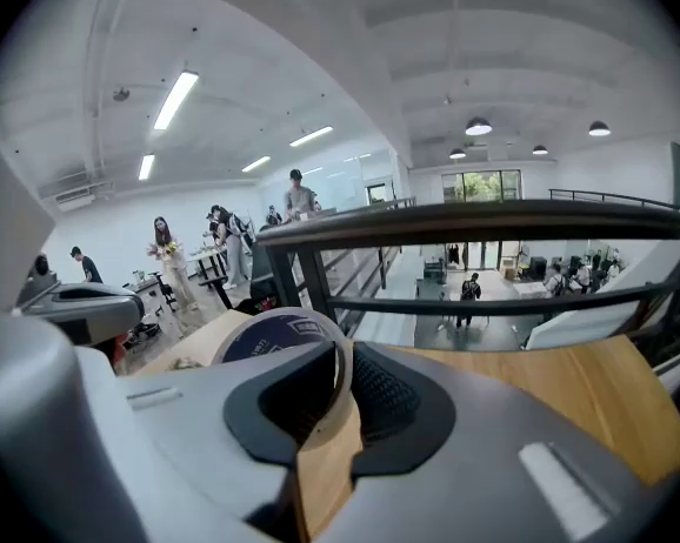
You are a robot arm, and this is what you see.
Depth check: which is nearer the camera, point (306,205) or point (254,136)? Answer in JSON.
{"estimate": "point (306,205)"}
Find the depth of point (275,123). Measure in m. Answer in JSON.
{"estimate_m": 3.95}
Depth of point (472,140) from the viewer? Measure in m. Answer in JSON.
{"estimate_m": 4.56}
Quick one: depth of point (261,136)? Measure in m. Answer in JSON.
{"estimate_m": 4.46}
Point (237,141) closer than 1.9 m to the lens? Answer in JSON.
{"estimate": false}
